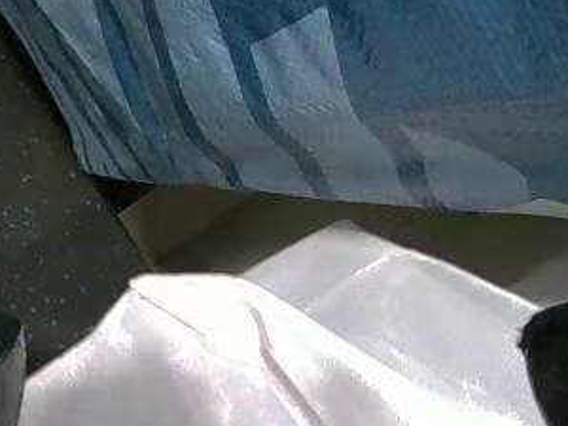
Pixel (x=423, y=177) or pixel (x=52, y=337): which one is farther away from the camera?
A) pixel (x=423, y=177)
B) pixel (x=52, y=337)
B) pixel (x=52, y=337)
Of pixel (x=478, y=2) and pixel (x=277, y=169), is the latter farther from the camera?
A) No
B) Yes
B) Yes
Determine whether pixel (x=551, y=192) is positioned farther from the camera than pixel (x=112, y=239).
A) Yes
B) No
B) No
